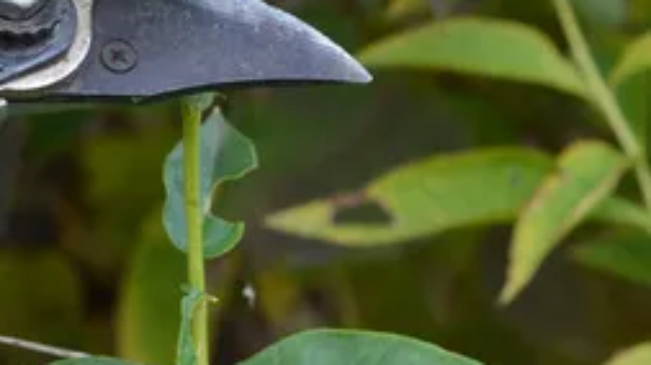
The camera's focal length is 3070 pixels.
Quick one: depth of the metal blade at pixel (196,44)?
[1] 0.28 meters
[2] 0.57 meters
2
How much distance separates the camera from the green stem at pixel (199,222)?
[1] 0.55 meters
[2] 0.33 meters
1
